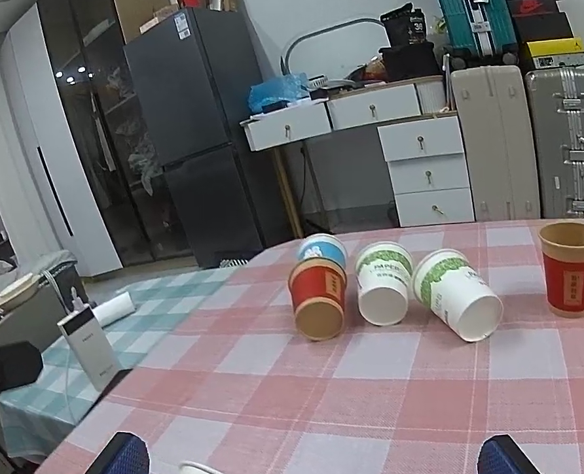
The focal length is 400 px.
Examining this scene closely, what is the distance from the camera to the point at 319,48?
7.183 feet

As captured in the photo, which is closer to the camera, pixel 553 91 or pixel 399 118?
pixel 553 91

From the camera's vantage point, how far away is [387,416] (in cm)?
29.4

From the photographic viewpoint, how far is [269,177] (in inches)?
90.82

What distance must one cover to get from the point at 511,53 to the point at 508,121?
330 mm

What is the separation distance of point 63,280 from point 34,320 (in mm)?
603

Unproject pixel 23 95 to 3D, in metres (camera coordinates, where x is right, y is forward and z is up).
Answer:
(-2.298, 2.786, 1.379)

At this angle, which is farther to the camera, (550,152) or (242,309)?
(550,152)

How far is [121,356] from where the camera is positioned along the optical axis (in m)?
0.788

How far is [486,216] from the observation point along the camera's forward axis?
165.7cm

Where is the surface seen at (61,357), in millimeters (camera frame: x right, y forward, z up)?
(-636, 931, -296)

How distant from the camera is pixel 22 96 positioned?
2793mm

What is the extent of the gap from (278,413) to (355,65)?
2.168m

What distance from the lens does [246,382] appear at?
15.88 inches

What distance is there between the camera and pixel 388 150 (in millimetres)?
1758

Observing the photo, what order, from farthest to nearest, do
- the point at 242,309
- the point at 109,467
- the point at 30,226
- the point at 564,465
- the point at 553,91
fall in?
the point at 30,226 → the point at 553,91 → the point at 242,309 → the point at 564,465 → the point at 109,467

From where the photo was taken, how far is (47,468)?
34.3 centimetres

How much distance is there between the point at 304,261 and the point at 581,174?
1.489 meters

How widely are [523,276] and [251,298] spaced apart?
40.0 centimetres

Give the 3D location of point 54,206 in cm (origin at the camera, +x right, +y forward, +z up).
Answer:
(-203.7, 304.7, 36.9)

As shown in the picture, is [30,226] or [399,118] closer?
[399,118]

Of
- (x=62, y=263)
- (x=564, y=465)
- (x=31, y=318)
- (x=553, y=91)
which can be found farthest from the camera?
(x=62, y=263)

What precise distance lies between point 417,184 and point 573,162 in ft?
2.383
